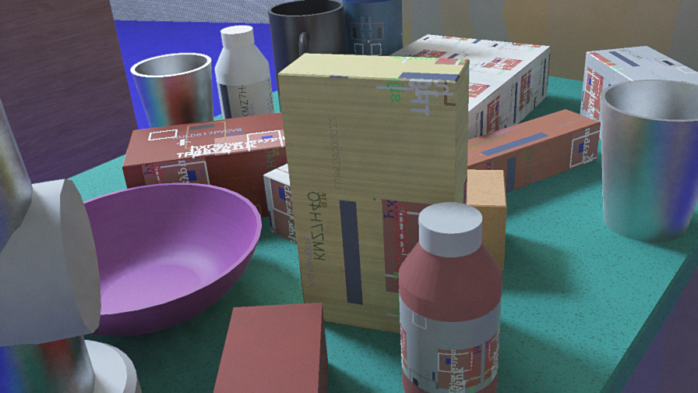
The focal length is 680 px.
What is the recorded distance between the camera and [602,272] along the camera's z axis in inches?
17.84

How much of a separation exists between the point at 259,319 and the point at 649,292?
0.249m

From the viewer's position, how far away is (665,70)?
0.589m

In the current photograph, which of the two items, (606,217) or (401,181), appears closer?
(401,181)

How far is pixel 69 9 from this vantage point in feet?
5.962

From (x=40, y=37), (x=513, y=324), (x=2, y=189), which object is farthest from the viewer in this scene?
(x=40, y=37)

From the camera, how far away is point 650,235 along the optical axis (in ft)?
1.569

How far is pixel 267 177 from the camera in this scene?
0.501 metres

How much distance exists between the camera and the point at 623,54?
63.7cm

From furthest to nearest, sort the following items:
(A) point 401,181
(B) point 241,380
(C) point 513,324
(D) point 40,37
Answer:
(D) point 40,37, (C) point 513,324, (A) point 401,181, (B) point 241,380

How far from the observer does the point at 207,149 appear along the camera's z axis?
52.8 cm

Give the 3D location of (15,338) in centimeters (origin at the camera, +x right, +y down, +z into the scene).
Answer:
(-13.9, 5.9, 28.2)

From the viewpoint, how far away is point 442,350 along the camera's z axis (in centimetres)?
32.9

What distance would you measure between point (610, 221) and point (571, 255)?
0.049 metres

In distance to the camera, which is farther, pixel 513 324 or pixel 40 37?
pixel 40 37

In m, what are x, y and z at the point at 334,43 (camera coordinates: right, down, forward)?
(-0.015, -0.161, 0.709)

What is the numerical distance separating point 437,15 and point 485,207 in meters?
0.503

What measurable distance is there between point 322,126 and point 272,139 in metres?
0.184

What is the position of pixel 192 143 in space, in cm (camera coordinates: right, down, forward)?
(-12.6, -4.3, 54.1)

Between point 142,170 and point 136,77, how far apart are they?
0.121 metres

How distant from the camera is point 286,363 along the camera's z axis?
1.085ft

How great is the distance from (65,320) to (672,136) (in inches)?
14.54

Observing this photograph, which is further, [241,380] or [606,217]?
[606,217]
